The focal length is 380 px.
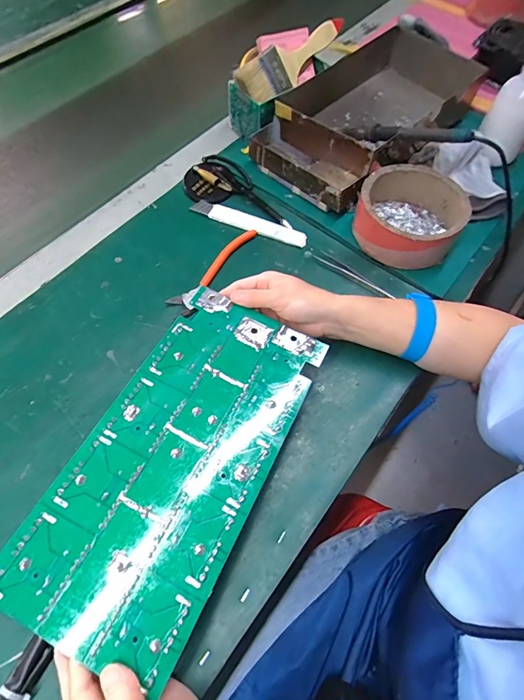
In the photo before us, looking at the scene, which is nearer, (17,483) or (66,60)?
(17,483)

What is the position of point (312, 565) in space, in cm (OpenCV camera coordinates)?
(6.3, 26.8, 46.9)

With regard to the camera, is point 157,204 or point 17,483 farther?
point 157,204

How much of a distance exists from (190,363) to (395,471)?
92.8 centimetres

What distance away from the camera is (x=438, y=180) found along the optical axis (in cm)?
45.3

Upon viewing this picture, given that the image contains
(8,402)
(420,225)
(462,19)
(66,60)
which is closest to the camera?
(8,402)

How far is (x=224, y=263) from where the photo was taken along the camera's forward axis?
452 mm

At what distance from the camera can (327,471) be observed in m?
0.349

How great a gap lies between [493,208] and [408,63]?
29.7cm

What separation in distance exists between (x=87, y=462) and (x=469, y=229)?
502mm

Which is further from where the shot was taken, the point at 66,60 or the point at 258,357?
the point at 66,60

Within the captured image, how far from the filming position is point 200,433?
12.13 inches

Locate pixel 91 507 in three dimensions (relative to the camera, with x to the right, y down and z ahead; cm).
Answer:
(-12.6, 11.6, 27.7)

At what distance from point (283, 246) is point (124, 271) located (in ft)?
0.637

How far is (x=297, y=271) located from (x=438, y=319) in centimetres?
17.1

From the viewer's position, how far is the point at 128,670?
0.764ft

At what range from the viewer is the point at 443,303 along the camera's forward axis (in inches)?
14.79

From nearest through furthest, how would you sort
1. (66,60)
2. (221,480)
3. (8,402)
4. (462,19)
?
(221,480), (8,402), (66,60), (462,19)

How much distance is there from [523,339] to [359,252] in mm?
203

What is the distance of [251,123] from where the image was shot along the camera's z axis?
20.37 inches

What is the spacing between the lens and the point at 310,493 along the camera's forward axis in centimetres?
34.0

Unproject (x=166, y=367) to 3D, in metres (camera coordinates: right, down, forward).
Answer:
(-0.084, 0.015, 0.332)

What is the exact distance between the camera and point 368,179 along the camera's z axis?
449 millimetres
